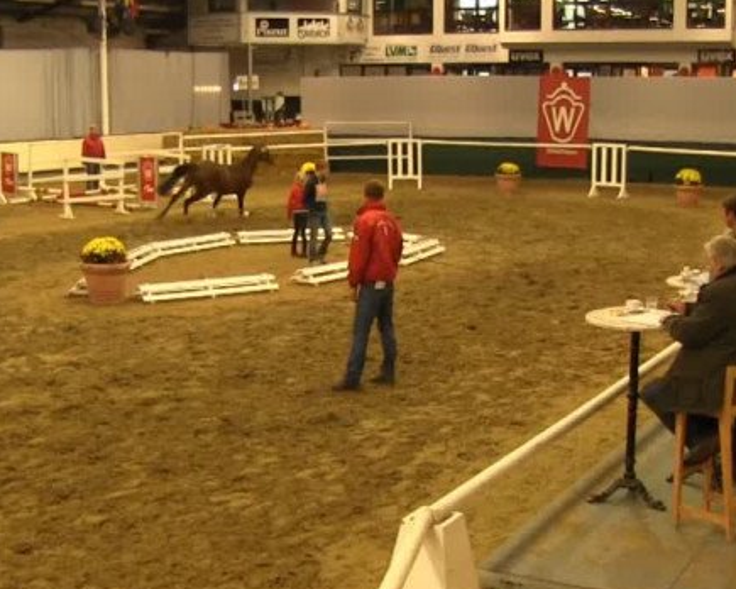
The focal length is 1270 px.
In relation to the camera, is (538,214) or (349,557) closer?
(349,557)

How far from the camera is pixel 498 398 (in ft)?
30.2

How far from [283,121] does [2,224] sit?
46.7 feet

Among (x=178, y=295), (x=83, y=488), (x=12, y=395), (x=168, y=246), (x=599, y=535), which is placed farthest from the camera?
(x=168, y=246)

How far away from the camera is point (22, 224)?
20068 mm

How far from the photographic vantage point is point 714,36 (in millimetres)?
31974

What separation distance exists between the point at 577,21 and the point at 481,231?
1723 centimetres

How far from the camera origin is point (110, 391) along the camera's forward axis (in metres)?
9.53

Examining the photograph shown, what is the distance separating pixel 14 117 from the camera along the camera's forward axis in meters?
28.4

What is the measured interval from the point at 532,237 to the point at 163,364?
8620 mm

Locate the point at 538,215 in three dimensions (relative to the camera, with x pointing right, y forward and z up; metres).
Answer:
(2.78, 20.55, 1.28)

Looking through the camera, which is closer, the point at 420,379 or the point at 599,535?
the point at 599,535

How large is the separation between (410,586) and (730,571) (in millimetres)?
1438

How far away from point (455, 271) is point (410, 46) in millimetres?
23003

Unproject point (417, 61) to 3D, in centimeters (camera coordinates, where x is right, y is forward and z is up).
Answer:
(143, 3688, 677)

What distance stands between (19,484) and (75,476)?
1.04 feet

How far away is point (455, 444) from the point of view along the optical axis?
804 cm

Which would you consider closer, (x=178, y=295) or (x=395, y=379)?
(x=395, y=379)

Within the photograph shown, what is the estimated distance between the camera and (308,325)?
11.8m

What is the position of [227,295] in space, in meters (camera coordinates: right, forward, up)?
(-1.48, 13.45, -0.01)

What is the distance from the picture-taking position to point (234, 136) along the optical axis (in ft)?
89.3

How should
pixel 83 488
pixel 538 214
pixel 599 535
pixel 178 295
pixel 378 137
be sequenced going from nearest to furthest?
1. pixel 599 535
2. pixel 83 488
3. pixel 178 295
4. pixel 538 214
5. pixel 378 137

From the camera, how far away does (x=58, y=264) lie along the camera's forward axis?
15703 millimetres
